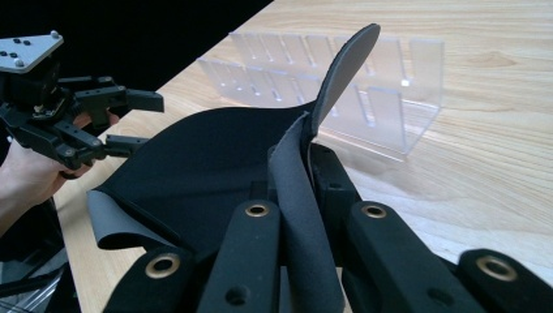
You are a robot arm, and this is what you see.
**Question:** How far does the surface at 384,194 sit from the surface at 420,294?
**Answer:** The surface at 420,294 and the surface at 384,194 sit about 18.3 centimeters from each other.

**Question:** Compute the depth difference, the surface at 351,68 minus the surface at 208,261.
**Answer:** The depth gap between the surface at 208,261 and the farther surface at 351,68 is 5.8 centimeters.

**Question:** Identify the one closer to the camera: the surface at 371,290 or the surface at 425,241.
**Answer:** Of the surface at 371,290 and the surface at 425,241, the lower depth value goes to the surface at 371,290.

**Question:** Between the surface at 454,116 and the surface at 420,294, which is at greater depth?
**Answer:** Of the surface at 454,116 and the surface at 420,294, the one farther from the camera is the surface at 454,116.

**Question:** Quick check: how far is the surface at 454,116 from the surface at 371,290?
**Answer:** Straight-line distance, the surface at 454,116 to the surface at 371,290: 23.6 centimeters.

**Question:** Tell me the distance between the camera and the surface at 384,194.
**Answer:** The depth of the surface at 384,194 is 22.2 centimeters.

**Question:** Taking depth into account, what's the distance between the surface at 425,241 and the surface at 351,68?
**Answer:** In the real scene, the surface at 425,241 and the surface at 351,68 are separated by 13.4 centimeters, point to point.

